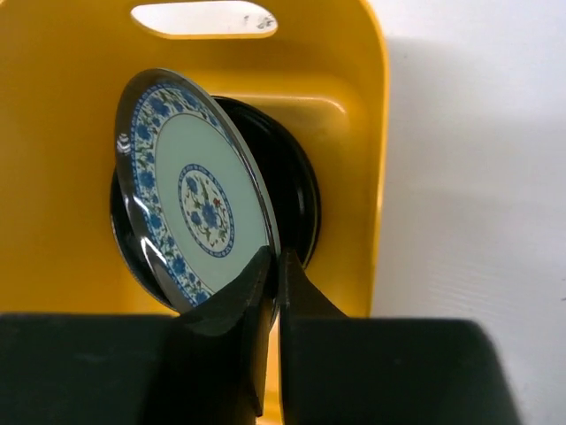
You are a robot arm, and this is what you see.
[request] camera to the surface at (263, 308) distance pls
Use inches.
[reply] approximately 3.5in
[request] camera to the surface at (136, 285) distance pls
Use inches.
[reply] approximately 11.2in
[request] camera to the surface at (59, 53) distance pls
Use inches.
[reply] approximately 7.8in
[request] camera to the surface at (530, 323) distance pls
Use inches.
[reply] approximately 8.6in
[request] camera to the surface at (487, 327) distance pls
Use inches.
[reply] approximately 8.9in
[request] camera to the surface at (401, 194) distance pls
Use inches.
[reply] approximately 9.2in
